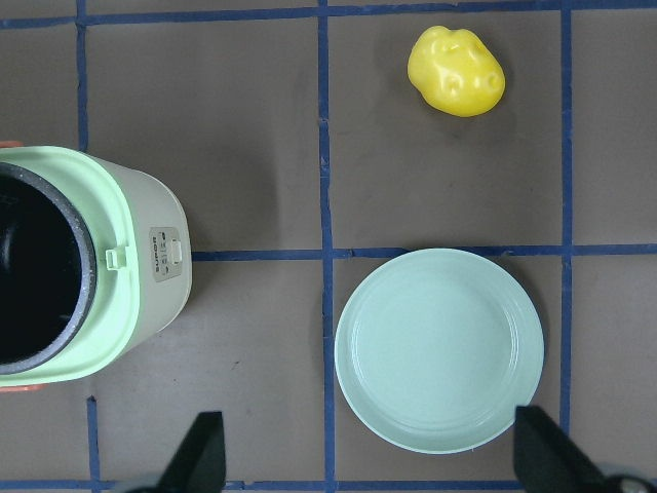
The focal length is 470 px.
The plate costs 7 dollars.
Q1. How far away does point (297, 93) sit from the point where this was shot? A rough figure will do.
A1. 0.47m.

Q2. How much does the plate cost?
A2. The plate costs 7 dollars.

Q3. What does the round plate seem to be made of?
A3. It looks like it is made of plastic.

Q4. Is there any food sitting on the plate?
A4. No, the plate is empty.

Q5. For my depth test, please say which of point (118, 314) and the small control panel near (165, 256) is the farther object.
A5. The small control panel near (165, 256).

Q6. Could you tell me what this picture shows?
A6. It shows a pale green plate, a lumpy yellow object that looks like a pepper or fruit, and an open pot-like appliance on a grey surface marked with a grid of blue tape, with dark gripper fingers at the bottom edge.

